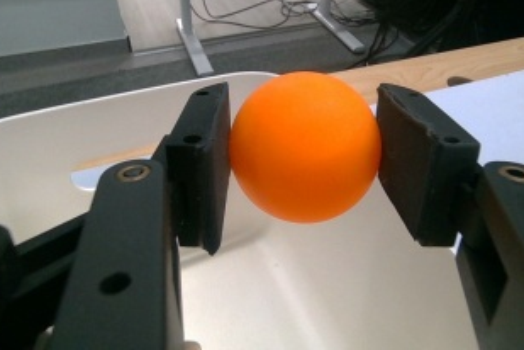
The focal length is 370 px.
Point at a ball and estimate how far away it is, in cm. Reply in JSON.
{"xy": [304, 146], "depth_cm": 10.0}
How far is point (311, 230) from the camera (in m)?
0.243
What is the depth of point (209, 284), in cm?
26.9
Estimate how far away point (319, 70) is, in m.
1.760
